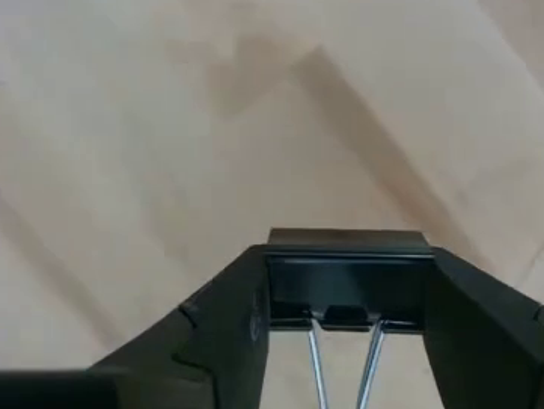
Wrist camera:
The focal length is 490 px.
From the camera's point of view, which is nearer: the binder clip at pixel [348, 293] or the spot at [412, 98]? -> the binder clip at pixel [348, 293]
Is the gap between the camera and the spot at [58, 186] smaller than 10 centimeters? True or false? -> false
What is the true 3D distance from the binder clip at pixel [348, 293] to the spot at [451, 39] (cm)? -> 8.7 centimeters
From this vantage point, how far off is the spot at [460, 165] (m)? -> 0.145 meters
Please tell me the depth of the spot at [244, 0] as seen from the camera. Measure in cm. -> 14.8 centimeters
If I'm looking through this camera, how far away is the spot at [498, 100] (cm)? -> 14.0 centimeters
